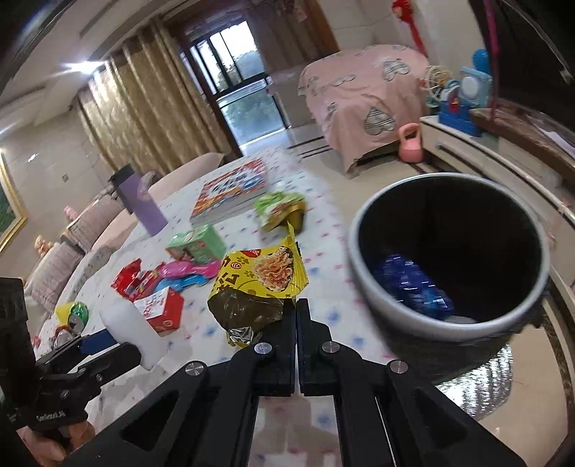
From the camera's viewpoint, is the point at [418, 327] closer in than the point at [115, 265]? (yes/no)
yes
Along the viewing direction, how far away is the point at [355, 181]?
1.284 meters
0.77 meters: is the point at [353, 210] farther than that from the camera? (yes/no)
yes
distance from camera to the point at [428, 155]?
1.128 meters
